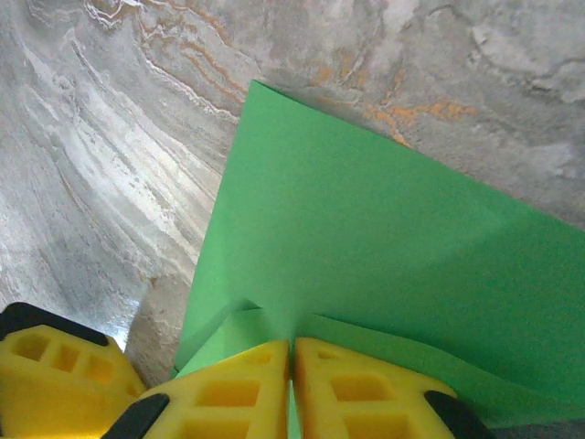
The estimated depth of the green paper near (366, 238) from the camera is seventy-three millimetres.
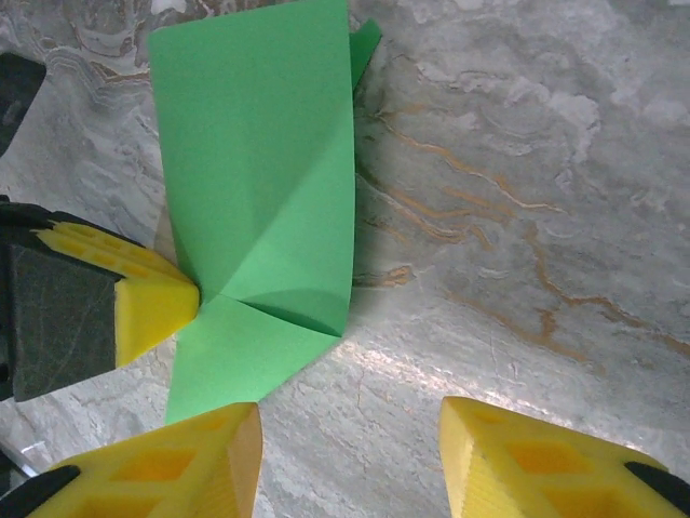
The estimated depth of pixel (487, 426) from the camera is seventy-six millimetres.
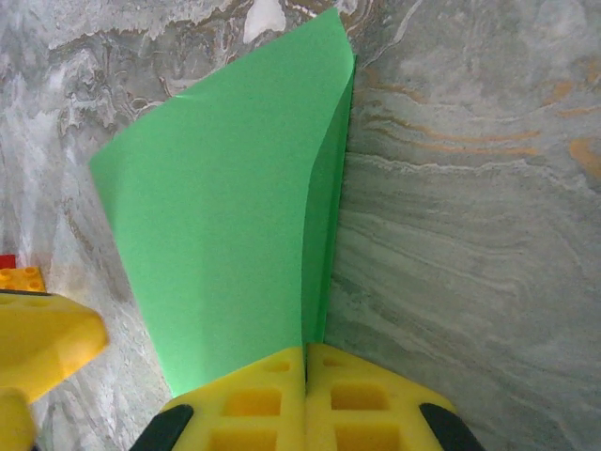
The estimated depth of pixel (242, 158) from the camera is one hundred eighteen millimetres.
